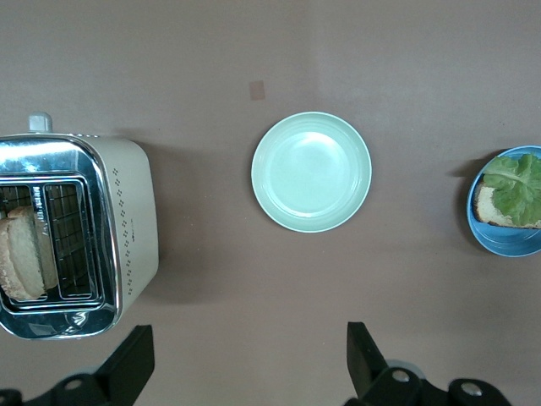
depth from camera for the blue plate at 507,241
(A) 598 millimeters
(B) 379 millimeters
(A)
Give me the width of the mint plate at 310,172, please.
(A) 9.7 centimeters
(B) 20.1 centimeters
(B)
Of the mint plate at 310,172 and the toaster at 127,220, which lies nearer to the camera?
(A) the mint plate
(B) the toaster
(B)
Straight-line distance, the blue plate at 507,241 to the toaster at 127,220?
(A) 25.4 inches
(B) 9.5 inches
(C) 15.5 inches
(A)
